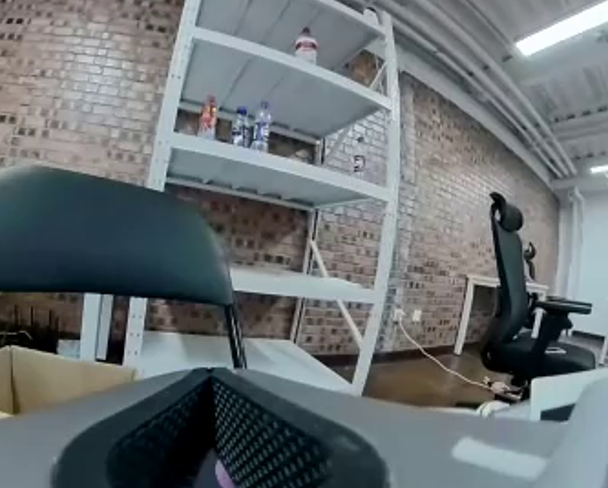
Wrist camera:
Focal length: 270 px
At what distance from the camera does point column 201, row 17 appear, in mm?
about 1125 millimeters
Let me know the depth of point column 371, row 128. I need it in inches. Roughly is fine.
about 82 inches
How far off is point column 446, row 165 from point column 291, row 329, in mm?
about 2092 millimeters
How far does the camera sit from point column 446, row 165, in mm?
about 2606 millimeters
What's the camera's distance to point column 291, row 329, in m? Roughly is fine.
about 1.70 meters
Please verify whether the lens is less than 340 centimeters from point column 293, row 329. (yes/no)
yes
